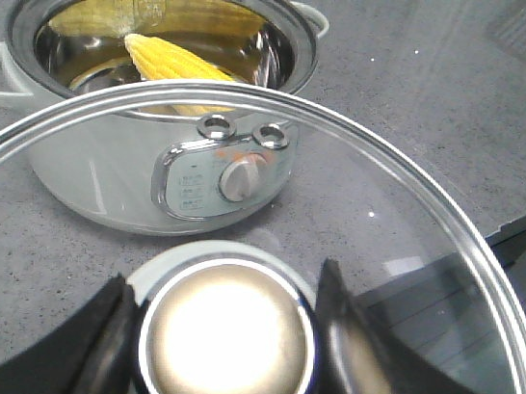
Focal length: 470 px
How far is the pot located at (49, 60) from me, looking through this camera? I need it in inches. about 15 in
The knob located at (245, 175) less wide than 3.3 in? Reply YES or NO. YES
